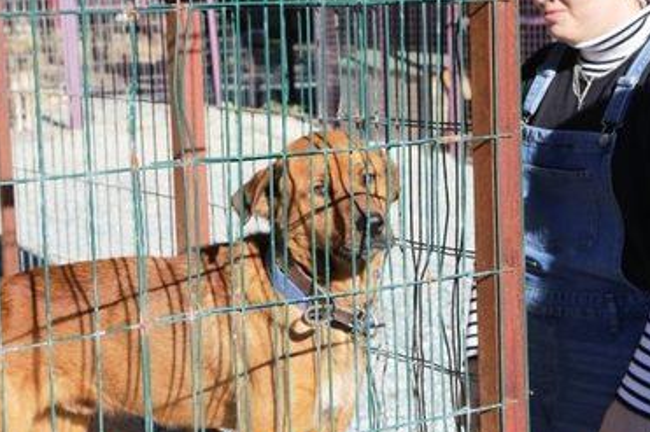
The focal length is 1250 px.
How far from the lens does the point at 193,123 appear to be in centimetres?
350

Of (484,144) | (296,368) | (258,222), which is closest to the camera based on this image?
(484,144)

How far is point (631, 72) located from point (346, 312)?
41.8 inches

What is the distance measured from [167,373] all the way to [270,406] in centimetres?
35

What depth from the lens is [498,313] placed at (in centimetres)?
257

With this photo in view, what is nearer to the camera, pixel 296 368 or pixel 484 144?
pixel 484 144

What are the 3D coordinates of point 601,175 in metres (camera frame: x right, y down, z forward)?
(0.56, -0.08, 2.48)

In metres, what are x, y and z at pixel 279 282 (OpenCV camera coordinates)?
(-0.12, 0.17, 3.25)

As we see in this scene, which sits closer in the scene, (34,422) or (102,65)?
(34,422)

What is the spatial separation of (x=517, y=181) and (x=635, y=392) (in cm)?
48

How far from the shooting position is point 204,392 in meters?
3.32

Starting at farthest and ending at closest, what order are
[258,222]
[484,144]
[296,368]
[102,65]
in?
[102,65], [258,222], [296,368], [484,144]

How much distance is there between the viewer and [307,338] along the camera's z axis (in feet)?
10.7

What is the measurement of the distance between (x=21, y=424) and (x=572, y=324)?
152 cm

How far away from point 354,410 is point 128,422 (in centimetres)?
113

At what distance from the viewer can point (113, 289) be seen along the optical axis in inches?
134

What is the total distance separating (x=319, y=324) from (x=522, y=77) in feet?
2.57

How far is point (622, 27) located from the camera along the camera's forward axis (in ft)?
8.28

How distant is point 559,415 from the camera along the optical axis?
2664 mm

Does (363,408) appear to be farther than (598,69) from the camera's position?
Yes

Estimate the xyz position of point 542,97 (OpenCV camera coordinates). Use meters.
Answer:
(0.47, -0.26, 2.69)

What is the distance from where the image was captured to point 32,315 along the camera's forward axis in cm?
335

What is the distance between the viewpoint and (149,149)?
982 centimetres
